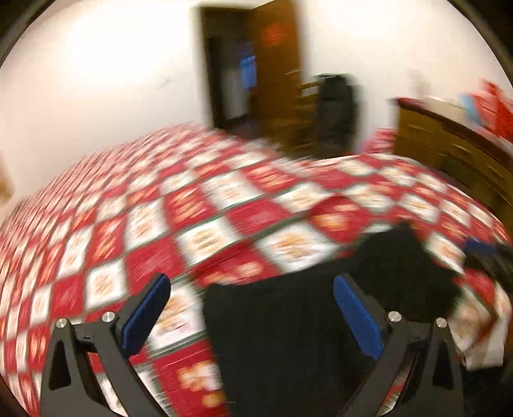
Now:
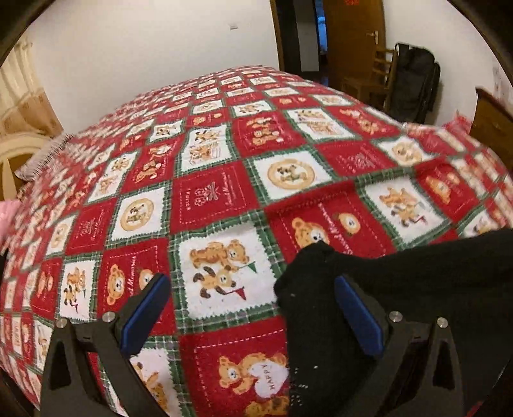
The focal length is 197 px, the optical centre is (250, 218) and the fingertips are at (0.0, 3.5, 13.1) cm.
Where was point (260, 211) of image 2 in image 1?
[186, 273]
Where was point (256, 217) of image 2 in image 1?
[184, 277]
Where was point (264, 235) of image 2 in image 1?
[192, 288]
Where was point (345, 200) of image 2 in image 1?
[247, 253]
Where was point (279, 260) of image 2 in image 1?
[203, 303]
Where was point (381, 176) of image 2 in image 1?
[277, 227]
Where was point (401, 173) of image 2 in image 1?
[296, 219]
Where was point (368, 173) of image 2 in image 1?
[265, 227]
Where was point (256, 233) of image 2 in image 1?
[186, 288]
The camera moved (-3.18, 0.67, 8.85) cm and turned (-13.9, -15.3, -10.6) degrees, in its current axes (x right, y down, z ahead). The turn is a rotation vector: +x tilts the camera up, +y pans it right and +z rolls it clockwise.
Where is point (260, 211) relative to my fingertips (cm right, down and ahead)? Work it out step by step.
Same point in image 1: (186, 273)
Lens distortion: too large to triangulate
Depth by eye ≈ 17.8 cm
Right of the camera = (x − centre x) × depth / focal length = (260 − 250) × 17.8 / 197 = 0.9 cm
Down from the camera = (y − centre y) × depth / focal length = (211 − 218) × 17.8 / 197 = -0.6 cm
From the fingertips = (right, down, depth) − fingertips = (0.9, -0.6, 17.8) − (0.0, 3.5, 13.1) = (0.9, -4.1, 4.7) cm
Between the fingers? no
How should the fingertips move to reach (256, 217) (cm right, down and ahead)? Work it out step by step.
Same point in image 1: (184, 277)
Lens distortion: too large to triangulate
Depth by eye ≈ 17.6 cm
Right of the camera = (x − centre x) × depth / focal length = (256 − 250) × 17.6 / 197 = 0.5 cm
Down from the camera = (y − centre y) × depth / focal length = (217 − 218) × 17.6 / 197 = -0.1 cm
From the fingertips = (right, down, depth) − fingertips = (0.5, -0.1, 17.6) − (0.0, 3.5, 13.1) = (0.5, -3.6, 4.5) cm
Between the fingers? no
